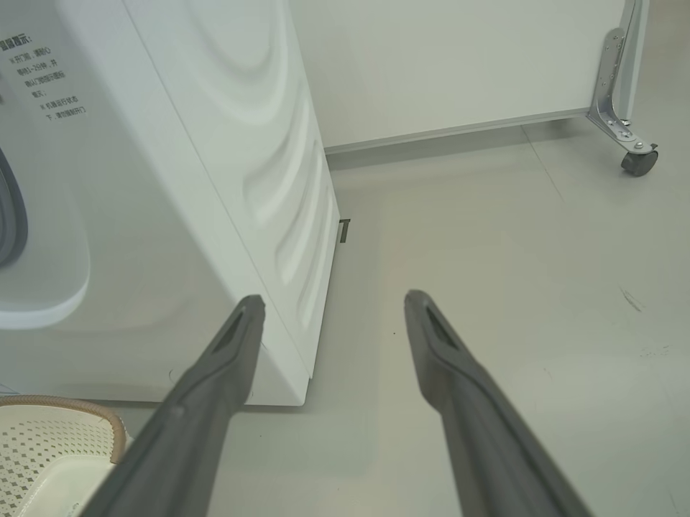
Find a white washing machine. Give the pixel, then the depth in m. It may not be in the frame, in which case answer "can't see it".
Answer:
164,180, 0.235 m
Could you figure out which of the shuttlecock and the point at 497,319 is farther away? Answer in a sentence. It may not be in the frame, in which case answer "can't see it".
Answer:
can't see it
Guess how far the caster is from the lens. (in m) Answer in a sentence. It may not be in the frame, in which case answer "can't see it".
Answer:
The depth is 0.673 m.
